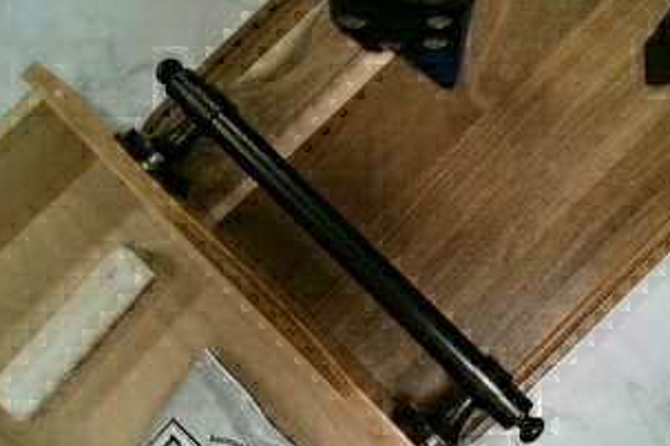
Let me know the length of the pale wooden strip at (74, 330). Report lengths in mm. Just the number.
114

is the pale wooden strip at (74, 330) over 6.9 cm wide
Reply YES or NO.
NO

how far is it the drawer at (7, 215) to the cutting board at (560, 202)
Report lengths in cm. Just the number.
35.3

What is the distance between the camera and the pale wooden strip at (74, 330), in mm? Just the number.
397

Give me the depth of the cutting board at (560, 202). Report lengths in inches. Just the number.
17.8

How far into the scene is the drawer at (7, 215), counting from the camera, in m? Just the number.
0.430

